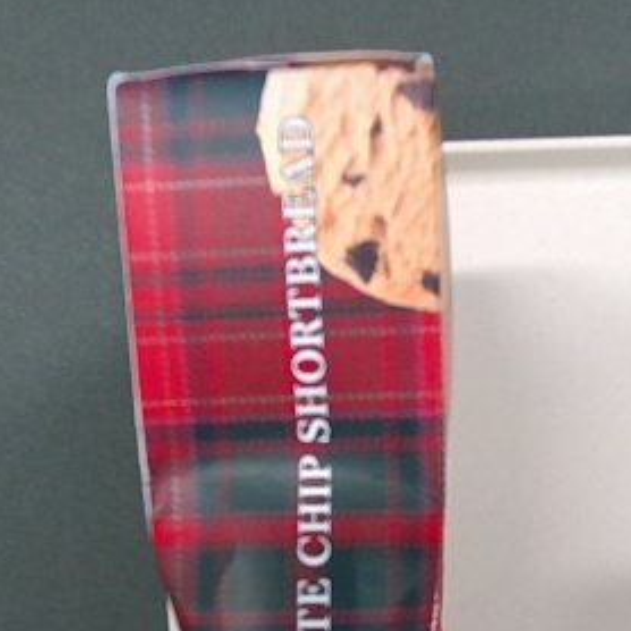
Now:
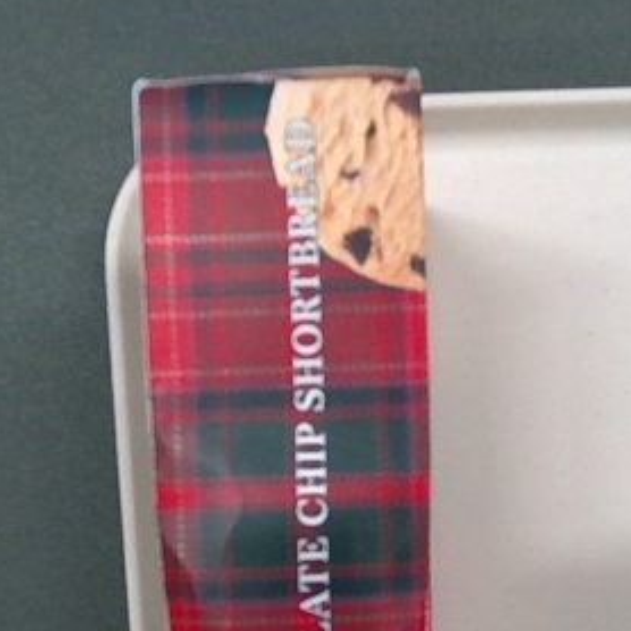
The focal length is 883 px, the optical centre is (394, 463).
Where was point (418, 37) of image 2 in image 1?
hidden
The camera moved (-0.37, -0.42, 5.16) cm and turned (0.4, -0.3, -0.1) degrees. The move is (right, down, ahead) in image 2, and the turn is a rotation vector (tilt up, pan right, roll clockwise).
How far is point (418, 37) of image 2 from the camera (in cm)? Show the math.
In image 1: hidden, so can't triangulate
Depth ≈ 20.2 cm
